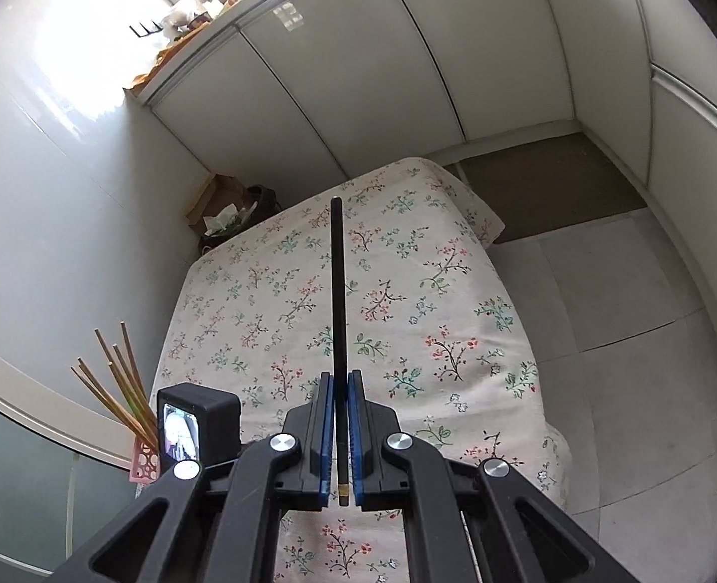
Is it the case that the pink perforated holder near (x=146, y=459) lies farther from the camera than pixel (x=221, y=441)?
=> yes
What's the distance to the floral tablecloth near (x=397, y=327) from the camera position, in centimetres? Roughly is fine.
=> 33
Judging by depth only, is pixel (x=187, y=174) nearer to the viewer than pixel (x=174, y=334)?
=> no
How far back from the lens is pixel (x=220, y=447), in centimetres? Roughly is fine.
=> 16
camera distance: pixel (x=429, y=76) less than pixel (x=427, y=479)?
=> no
